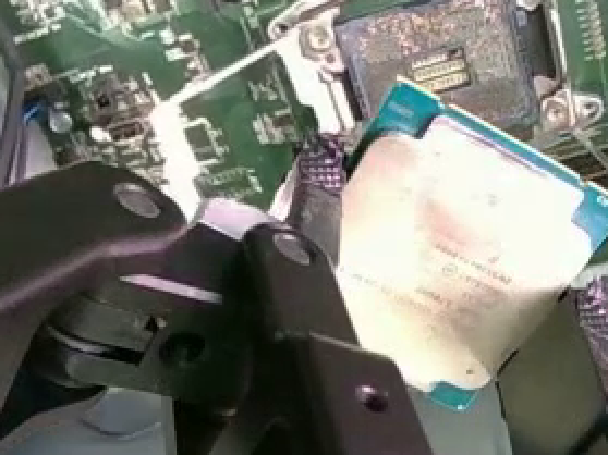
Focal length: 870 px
What's the depth of point (147, 109) in this frame? Reply in plain English. Close to 31.6 centimetres.
Which has more distance from the camera: point (293, 416) or point (273, 153)? Reply in plain English. Point (273, 153).
Along the camera's optical axis, how much farther is point (308, 131) than point (216, 438)? Reply in plain English. Something like 20.8 centimetres.
depth of point (223, 321)
Reply in plain English. Depth: 10.5 centimetres.
From the viewpoint of this shot, is point (77, 432) under 10 centimetres away? True or false? False.
Straight-line distance, point (147, 109) to point (273, 153)? Reply in plain English. Roughly 4.7 centimetres in a straight line.
